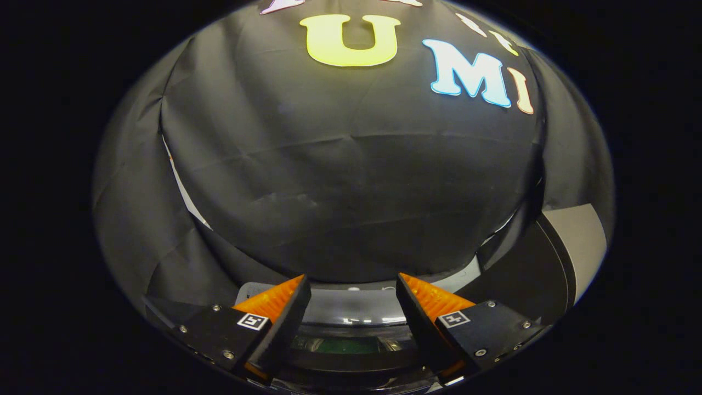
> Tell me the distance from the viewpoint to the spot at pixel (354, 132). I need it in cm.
49.5 cm
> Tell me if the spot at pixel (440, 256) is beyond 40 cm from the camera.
Yes
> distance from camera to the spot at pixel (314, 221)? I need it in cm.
56.5 cm
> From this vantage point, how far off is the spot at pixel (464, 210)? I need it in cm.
62.5 cm
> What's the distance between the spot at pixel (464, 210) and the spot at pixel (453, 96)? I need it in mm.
497 mm
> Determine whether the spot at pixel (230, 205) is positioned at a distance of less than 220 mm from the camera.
No
